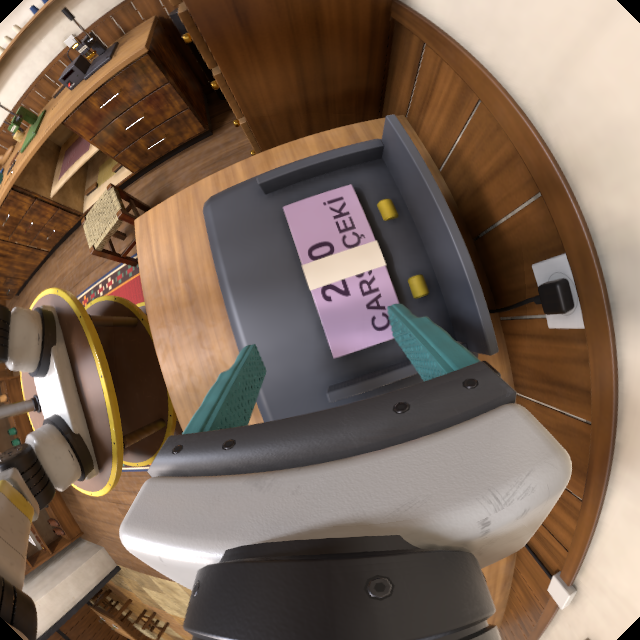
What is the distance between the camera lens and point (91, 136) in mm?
793

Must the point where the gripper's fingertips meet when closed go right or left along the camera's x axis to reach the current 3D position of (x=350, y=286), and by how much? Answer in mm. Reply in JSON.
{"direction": "right", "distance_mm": 23}

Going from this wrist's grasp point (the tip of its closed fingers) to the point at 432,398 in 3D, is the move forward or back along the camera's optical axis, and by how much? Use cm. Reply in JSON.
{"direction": "back", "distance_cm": 12.2}

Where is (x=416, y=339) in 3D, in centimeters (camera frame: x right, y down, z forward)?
(4.7, 0.9, 12.1)

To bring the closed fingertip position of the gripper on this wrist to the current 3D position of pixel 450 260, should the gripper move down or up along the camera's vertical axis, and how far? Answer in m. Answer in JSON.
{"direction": "up", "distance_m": 0.062}

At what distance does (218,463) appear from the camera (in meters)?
0.061

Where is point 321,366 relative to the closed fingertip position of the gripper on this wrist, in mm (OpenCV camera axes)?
(-2, 28, 53)

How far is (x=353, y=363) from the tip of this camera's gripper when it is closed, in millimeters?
63

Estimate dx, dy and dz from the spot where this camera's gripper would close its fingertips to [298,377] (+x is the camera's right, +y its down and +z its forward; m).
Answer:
(-0.023, 0.039, 0.055)

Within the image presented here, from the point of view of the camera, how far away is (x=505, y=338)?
1.192 ft

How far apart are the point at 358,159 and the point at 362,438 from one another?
0.842ft

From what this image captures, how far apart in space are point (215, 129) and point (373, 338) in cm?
187.4

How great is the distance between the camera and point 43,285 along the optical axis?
1.505m

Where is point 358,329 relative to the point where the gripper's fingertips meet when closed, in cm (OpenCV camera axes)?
(3.0, -0.6, 4.0)

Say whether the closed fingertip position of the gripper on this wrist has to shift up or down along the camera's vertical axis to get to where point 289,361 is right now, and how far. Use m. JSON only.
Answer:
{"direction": "down", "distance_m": 0.024}

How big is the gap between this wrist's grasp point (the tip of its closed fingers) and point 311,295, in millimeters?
67

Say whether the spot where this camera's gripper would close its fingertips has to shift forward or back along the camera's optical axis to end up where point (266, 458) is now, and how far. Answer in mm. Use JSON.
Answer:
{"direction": "back", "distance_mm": 125}

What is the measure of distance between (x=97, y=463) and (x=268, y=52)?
891mm

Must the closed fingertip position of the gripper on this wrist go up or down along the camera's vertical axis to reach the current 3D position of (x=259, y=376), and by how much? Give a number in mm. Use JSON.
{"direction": "down", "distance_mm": 24}

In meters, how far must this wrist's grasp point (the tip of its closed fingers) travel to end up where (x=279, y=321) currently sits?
0.072
